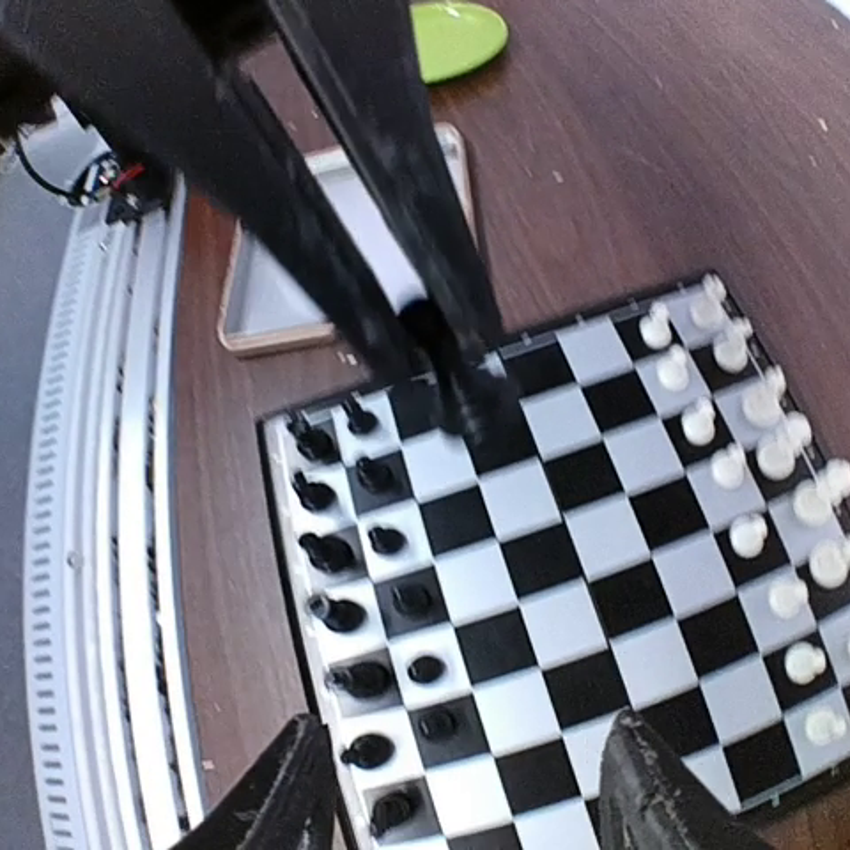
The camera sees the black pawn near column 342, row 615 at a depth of 26.3 centimeters.
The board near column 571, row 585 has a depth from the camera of 26.3 centimeters.
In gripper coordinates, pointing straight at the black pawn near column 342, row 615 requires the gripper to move down.
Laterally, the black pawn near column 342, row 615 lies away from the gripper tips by 5.4 centimeters to the left.
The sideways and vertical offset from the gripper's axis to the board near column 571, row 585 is 5.0 centimeters to the right and 8.6 centimeters down.
